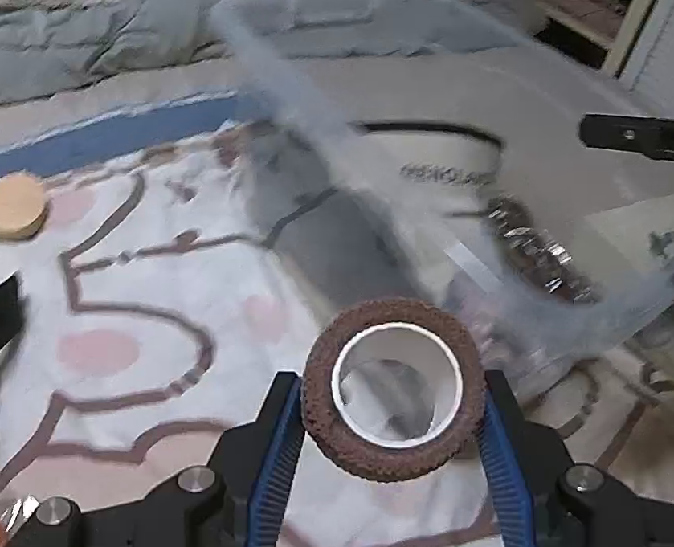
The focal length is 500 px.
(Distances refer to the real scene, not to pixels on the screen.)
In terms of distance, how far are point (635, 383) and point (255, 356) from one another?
34.0 cm

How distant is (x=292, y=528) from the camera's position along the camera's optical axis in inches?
10.97

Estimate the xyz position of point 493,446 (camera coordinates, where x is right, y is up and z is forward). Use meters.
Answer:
(0.035, -0.039, 0.102)

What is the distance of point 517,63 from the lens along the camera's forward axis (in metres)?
0.407

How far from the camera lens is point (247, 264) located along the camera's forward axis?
0.433m

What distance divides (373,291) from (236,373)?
0.119m

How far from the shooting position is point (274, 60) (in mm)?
285

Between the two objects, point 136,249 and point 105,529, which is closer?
point 105,529

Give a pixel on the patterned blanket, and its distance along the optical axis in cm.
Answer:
(165,320), 37.4 cm

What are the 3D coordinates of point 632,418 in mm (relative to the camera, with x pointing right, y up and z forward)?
(251, -128, 356)

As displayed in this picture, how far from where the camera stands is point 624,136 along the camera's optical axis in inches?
8.32

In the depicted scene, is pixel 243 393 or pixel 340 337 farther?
pixel 243 393

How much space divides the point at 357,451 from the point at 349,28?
43.9 cm

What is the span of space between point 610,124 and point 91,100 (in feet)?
2.077

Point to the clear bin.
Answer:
(310, 95)

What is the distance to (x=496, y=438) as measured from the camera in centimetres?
10.0

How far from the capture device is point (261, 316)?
0.397 m

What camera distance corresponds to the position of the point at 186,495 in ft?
0.251

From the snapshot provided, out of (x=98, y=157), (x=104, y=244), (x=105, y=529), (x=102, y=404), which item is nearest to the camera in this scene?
(x=105, y=529)
